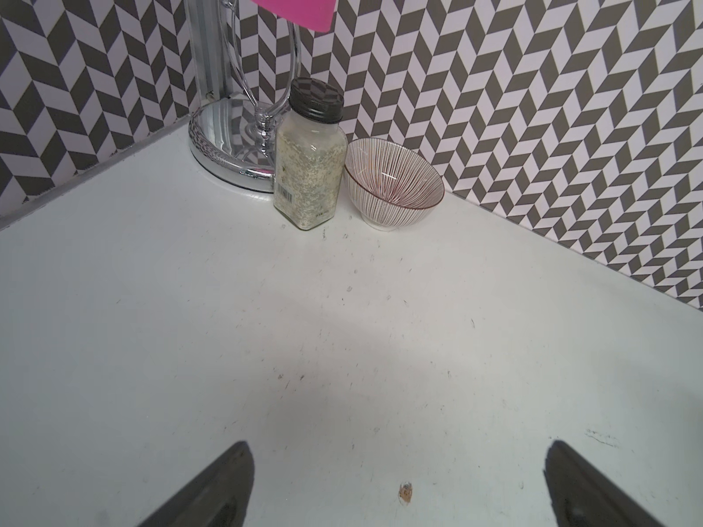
the striped bowl observed depth	0.36 meters.
the spice jar physical width	0.06 meters.
